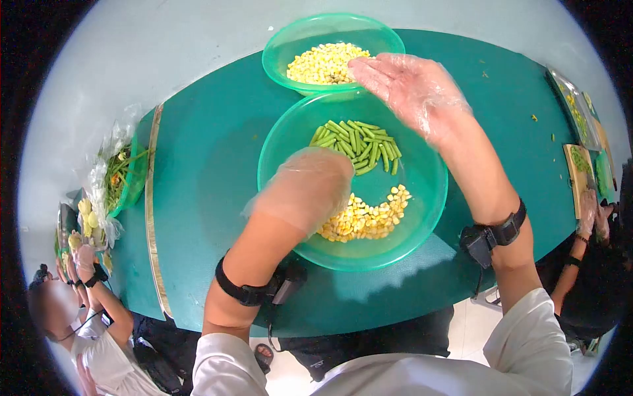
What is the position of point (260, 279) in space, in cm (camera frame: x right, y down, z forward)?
(-7.1, 7.5, 19.9)

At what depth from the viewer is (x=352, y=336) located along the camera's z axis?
36.8cm

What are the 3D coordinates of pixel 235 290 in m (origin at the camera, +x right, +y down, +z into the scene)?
(-0.105, 0.092, 0.201)

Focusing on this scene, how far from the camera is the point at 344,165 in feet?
0.714

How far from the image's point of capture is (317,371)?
367 mm

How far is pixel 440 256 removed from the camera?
283 millimetres

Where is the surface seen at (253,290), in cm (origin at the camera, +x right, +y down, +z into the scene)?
(-8.4, 9.2, 20.6)

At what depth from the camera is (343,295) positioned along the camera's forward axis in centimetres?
28.3

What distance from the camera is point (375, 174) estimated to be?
301 mm

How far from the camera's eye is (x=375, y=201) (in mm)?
298

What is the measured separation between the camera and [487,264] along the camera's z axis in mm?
215

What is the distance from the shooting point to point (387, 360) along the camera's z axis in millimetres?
329
